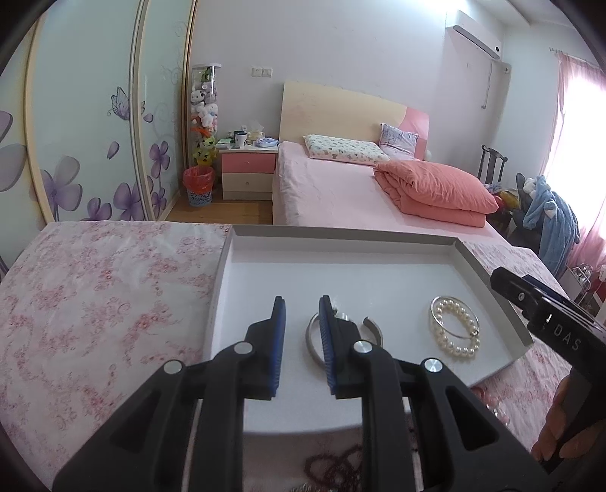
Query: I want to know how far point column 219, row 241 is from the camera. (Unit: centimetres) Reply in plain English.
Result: Relative to the camera, point column 219, row 241 sits at a depth of 27.6cm.
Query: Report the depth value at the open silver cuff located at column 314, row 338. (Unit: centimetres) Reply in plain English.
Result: From where the picture was taken, the open silver cuff located at column 314, row 338 is about 18.4cm away.
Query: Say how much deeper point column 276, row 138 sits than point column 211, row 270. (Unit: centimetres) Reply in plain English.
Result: The front-to-back separation from point column 211, row 270 back to point column 276, row 138 is 169.7cm.
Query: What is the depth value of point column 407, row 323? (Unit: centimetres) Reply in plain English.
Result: The distance between the lens and point column 407, row 323 is 20.6cm.
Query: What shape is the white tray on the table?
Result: The tray is rectangular.
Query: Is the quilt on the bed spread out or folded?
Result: The quilt is folded up on the bed.
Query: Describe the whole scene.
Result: A black gripper is held over a table with a pink and white patterned cloth, where a white tray holds a silver bangle-like piece and a pearl bracelet. Behind the table is a bedroom with a pink bed, a small bedside cabinet and wardrobe doors decorated with purple flowers. A window with pink curtains lets in bright light on the right.
